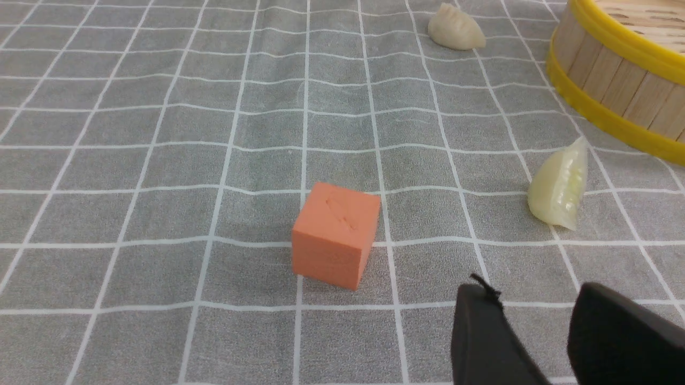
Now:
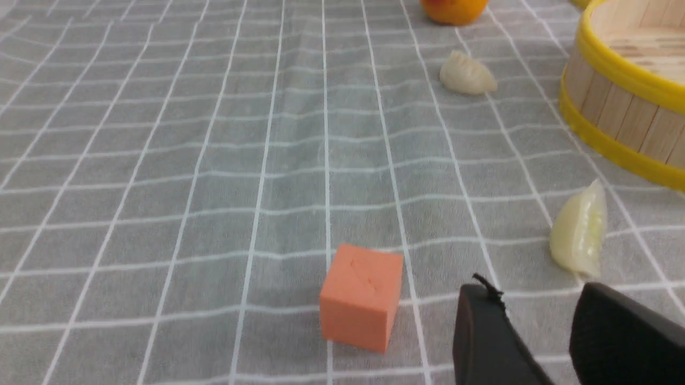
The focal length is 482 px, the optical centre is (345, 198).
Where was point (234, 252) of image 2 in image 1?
[203, 185]
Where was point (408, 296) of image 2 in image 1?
[382, 239]
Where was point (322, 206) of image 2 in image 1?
[299, 147]
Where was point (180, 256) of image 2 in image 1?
[145, 185]
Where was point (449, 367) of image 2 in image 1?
[421, 308]
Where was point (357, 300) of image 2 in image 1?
[332, 233]
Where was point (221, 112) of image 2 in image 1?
[195, 45]
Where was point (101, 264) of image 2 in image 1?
[60, 187]
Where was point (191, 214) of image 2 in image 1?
[159, 144]
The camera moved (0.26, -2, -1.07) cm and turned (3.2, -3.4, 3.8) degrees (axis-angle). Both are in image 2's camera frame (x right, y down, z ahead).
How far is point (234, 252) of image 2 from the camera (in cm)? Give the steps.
Match in image 1: (203, 185)
Lens distortion: small
Corrected for the turn = (203, 185) rotated by (-3.2, 3.4, -3.8) degrees = (234, 220)
Parallax in y = 220 - 252 = -32 px
Pixels from centre = 220 - 198 = 22 px
Depth = (focal length * move down - pixels from centre * move ahead) / parallax = (482 * (-2) - 22 * (-1.07)) / (-32) = (-964 - (-23.54)) / (-32) = -940.46 / (-32) = 29.4 cm
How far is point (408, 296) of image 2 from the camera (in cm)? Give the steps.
Match in image 1: (382, 239)
Lens distortion: small
Corrected for the turn = (382, 239) rotated by (-3.2, 3.4, -3.8) degrees = (415, 263)
Parallax in y = 263 - 296 = -33 px
Pixels from centre = 263 - 198 = 65 px
Depth = (focal length * move down - pixels from centre * move ahead) / parallax = (482 * (-2) - 65 * (-1.07)) / (-33) = (-964 - (-69.55)) / (-33) = -894.45 / (-33) = 27.1 cm
